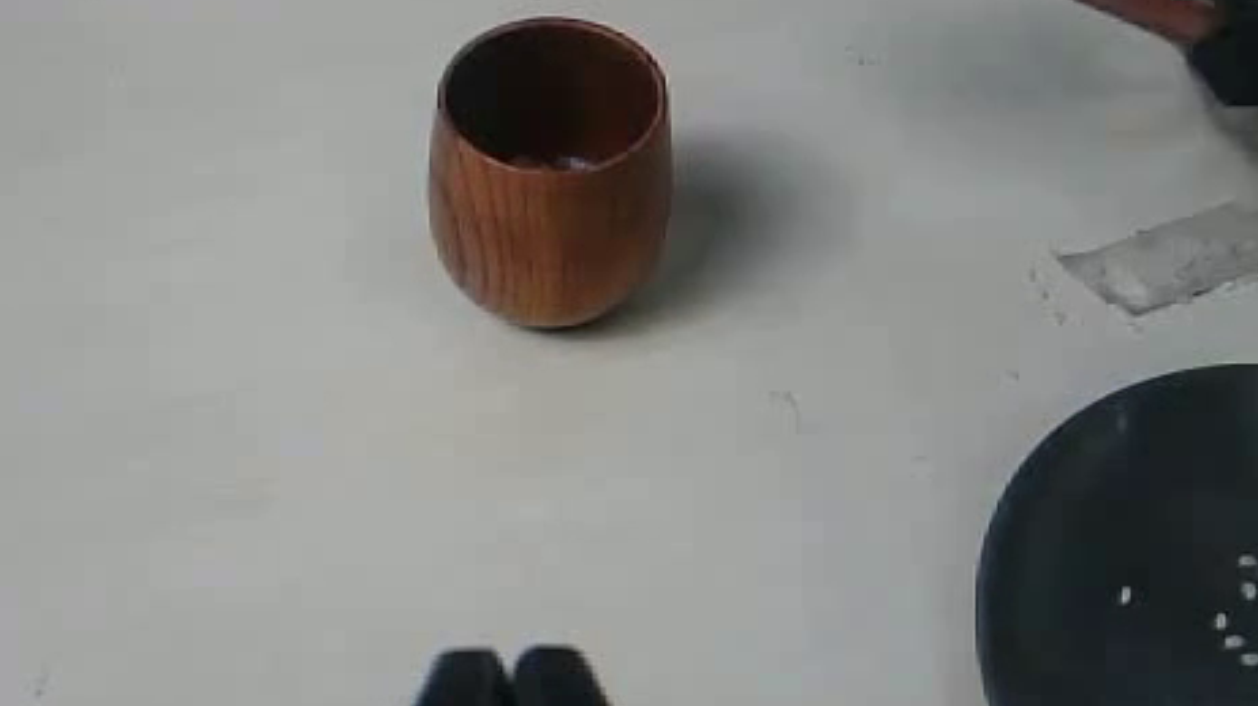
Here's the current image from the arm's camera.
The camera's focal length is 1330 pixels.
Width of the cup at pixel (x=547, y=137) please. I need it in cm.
6.9 centimetres.
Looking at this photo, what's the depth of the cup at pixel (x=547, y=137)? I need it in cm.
42.8 centimetres.
